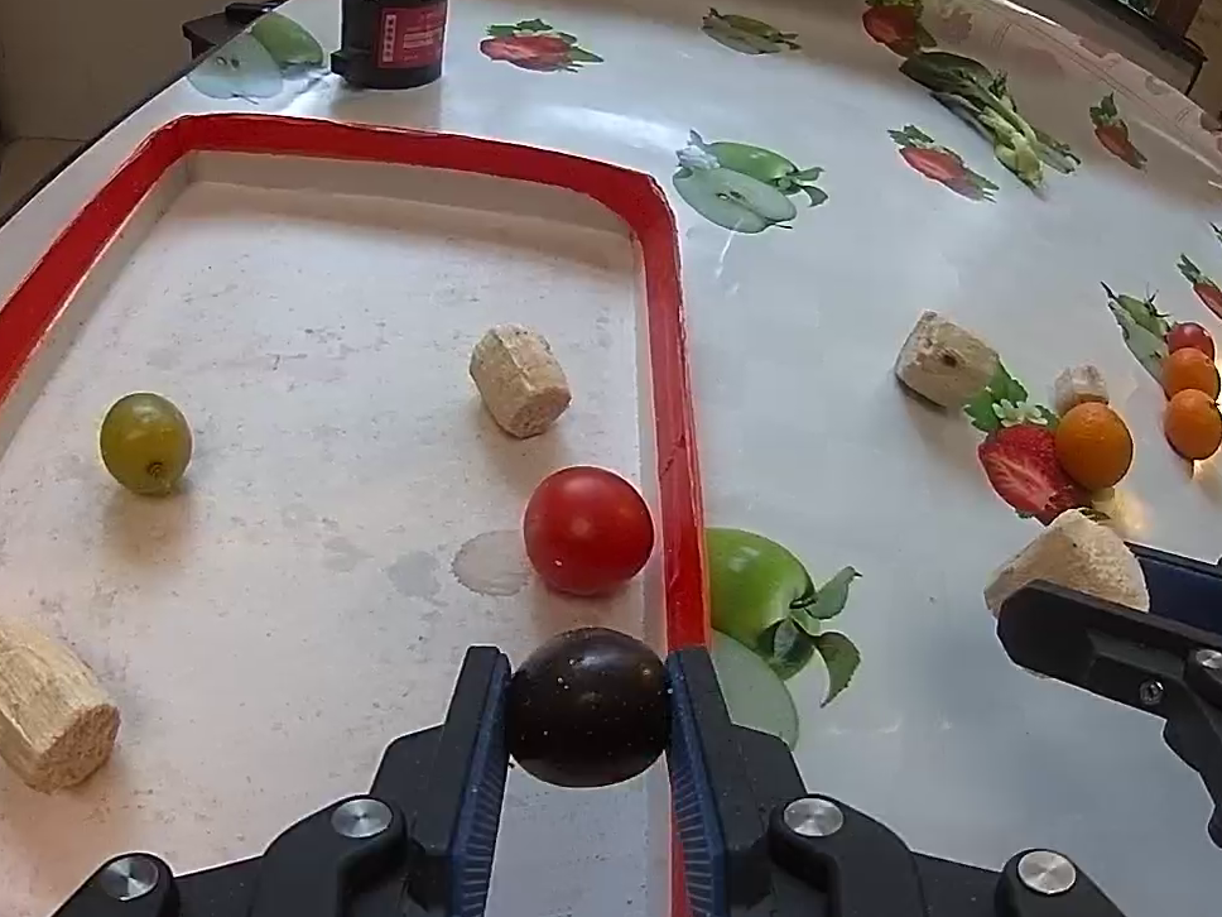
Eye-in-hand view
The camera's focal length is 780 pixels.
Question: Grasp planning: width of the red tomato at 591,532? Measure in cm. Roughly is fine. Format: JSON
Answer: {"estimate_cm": 3}

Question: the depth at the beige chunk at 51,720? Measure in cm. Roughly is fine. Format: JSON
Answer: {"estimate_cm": 12}

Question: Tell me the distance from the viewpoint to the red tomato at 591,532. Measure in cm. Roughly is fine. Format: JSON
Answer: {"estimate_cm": 19}

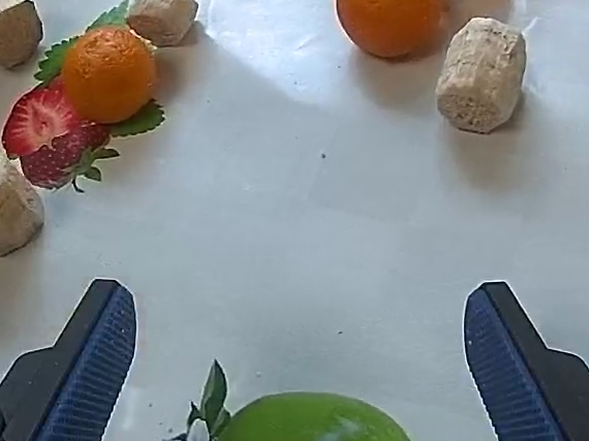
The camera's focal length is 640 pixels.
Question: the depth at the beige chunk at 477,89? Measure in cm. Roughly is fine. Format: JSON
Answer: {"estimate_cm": 17}

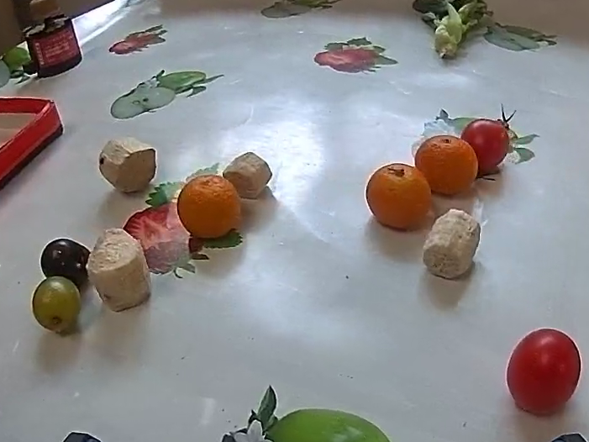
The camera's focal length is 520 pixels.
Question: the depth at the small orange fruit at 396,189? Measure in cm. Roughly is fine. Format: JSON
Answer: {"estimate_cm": 26}

